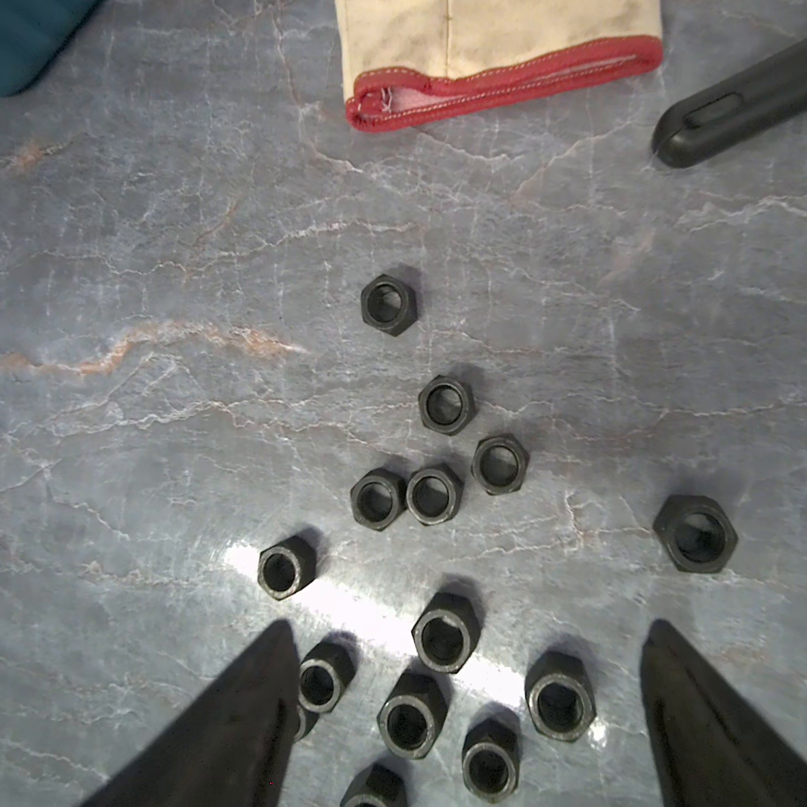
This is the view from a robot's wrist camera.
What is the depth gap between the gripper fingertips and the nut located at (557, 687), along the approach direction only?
Roughly 4.6 cm.
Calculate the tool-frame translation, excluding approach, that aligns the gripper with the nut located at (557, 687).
3.6 cm right, 8.2 cm down.
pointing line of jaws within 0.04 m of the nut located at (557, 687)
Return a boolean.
False
